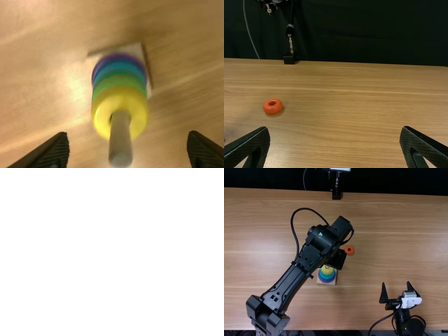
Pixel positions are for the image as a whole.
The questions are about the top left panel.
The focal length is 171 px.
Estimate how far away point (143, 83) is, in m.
0.181
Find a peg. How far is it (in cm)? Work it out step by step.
Pixel: (120, 144)
Edge pixels: (109, 139), (131, 139)
Apparent size = 131 − 109 = 22 px
Actual size ≈ 1.4 cm
Distance from the camera = focal length × actual size ÷ apparent size = 171 × 1.4 ÷ 22 = 10.9 cm
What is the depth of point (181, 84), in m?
0.283
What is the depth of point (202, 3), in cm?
24.5
